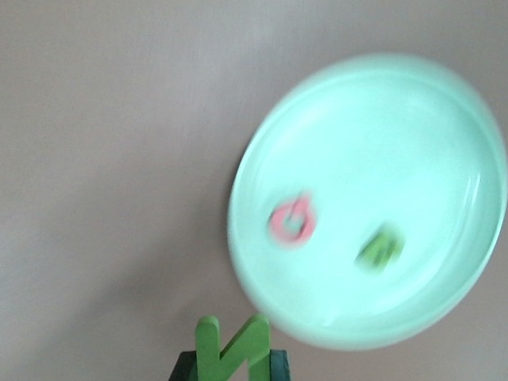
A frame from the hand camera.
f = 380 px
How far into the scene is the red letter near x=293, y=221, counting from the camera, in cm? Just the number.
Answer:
27
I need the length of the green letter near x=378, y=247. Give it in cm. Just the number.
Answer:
3
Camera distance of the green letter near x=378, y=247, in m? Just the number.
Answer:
0.29
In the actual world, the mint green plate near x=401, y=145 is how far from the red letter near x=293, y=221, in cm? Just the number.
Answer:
9
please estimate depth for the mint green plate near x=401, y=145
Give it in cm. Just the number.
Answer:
27
